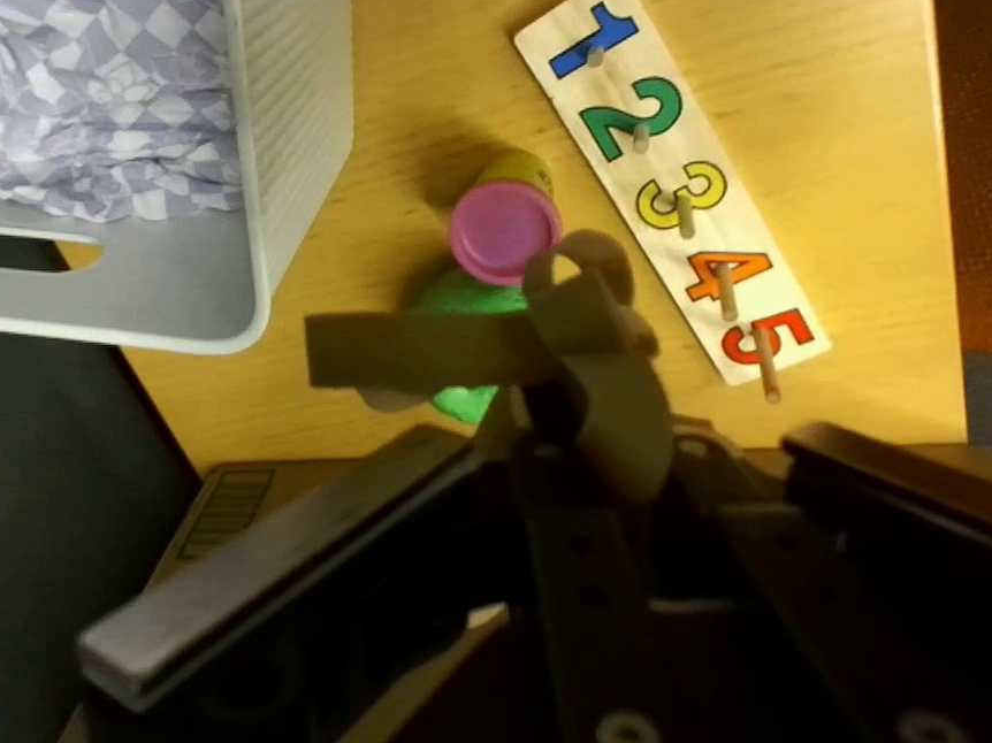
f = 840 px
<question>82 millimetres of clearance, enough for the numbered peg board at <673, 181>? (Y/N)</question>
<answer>Y</answer>
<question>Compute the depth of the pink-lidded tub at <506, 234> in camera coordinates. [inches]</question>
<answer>Roughly 15.0 inches from the viewpoint.</answer>
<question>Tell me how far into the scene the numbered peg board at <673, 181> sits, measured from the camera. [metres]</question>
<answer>The depth is 0.400 metres.</answer>
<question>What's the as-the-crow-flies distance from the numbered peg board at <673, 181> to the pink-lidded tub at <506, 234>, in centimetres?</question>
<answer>Looks like 8.7 centimetres.</answer>
